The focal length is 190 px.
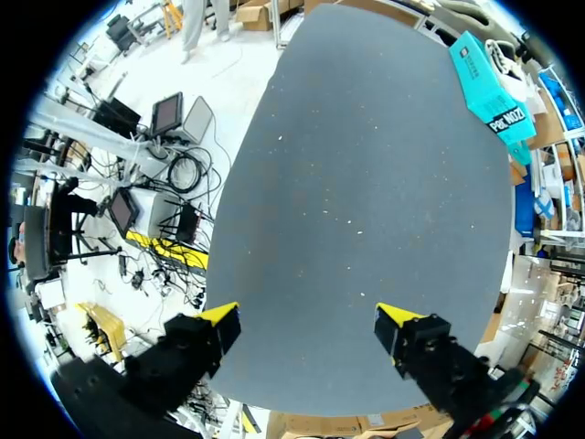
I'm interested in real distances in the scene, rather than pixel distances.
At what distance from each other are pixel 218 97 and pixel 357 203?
1.172 metres

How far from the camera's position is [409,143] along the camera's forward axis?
280 millimetres

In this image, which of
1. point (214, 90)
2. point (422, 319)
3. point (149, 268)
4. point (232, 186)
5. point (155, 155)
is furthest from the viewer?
point (149, 268)

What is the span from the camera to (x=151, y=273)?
3.303 feet

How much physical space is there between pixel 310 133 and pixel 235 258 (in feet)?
0.741

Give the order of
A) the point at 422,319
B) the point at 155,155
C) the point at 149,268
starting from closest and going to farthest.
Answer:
1. the point at 422,319
2. the point at 155,155
3. the point at 149,268

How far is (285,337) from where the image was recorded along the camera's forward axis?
28.1 centimetres

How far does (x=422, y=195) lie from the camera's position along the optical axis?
0.928 ft

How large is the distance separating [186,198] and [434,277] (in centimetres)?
112.1

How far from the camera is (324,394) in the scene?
287 mm

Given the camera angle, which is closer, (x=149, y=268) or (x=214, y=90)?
(x=214, y=90)

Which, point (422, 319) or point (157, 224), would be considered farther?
point (157, 224)

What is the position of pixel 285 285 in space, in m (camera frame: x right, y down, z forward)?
(-0.029, 0.078, 0.279)

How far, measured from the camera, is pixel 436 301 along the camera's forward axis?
0.289 meters

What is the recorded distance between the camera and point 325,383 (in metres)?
0.286

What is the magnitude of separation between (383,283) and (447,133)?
34.4cm

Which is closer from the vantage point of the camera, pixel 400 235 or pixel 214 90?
pixel 400 235

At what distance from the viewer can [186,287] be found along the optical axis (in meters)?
1.017

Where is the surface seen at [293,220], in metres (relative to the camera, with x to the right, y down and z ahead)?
(-0.016, -0.018, 0.277)

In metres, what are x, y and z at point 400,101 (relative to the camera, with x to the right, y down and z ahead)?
(0.190, -0.261, 0.279)

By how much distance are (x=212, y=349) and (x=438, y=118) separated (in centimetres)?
49.4

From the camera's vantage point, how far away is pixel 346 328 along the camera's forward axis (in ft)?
0.931

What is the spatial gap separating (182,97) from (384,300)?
1.208 m
